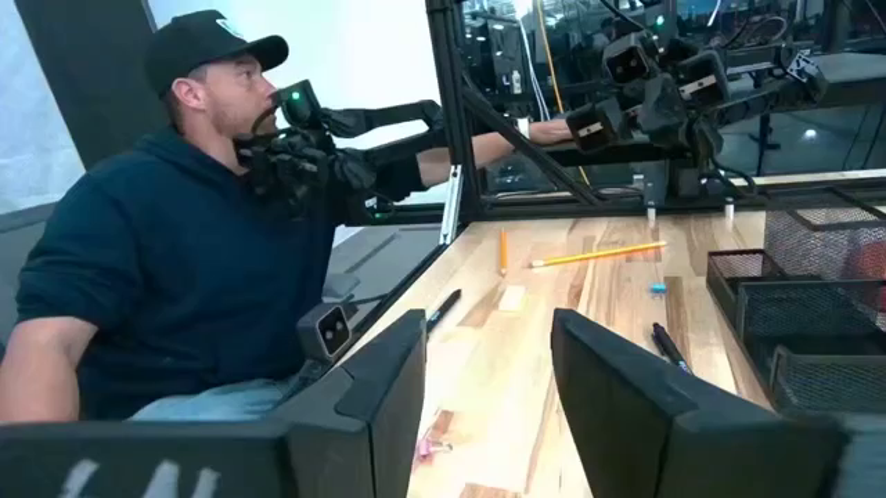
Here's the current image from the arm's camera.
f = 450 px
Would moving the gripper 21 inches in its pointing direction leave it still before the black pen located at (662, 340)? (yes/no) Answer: No
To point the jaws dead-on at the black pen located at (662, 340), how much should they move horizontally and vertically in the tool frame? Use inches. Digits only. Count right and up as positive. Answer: (7, -6)
